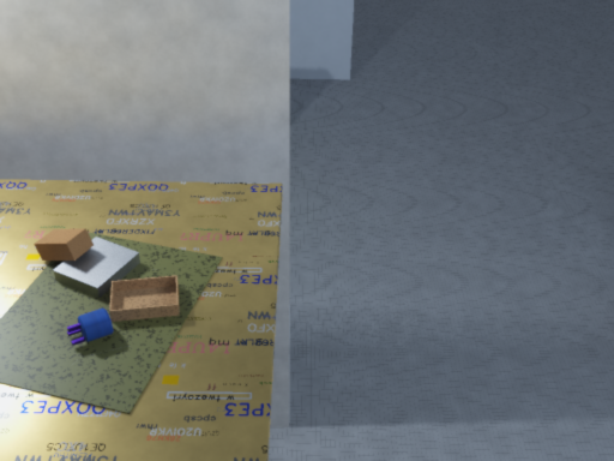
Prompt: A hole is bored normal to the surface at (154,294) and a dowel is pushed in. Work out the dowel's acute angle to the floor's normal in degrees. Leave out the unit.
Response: 0

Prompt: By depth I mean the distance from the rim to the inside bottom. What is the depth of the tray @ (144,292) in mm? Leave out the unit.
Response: 19

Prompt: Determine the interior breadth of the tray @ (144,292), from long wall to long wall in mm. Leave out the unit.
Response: 65

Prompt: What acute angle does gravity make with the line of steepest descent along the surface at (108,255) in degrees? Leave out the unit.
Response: 90

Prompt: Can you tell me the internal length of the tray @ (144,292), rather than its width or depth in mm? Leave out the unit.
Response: 96

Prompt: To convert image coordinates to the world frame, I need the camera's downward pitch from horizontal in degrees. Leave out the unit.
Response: 36

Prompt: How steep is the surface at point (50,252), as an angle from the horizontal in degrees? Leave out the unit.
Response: 90

